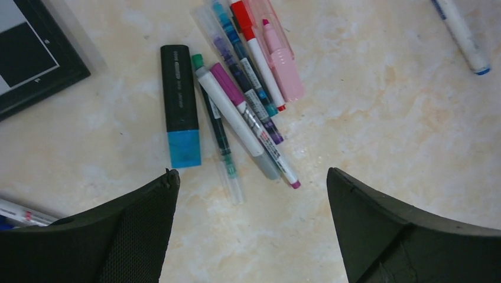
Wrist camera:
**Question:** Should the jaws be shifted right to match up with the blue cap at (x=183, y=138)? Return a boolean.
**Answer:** False

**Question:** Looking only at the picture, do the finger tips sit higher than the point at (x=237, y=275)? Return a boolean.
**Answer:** True

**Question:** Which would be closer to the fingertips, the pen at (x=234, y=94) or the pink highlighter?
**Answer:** The pen

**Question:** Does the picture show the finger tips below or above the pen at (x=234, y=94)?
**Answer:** Below

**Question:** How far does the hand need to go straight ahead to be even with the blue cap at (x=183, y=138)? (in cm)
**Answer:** Roughly 6.0 cm

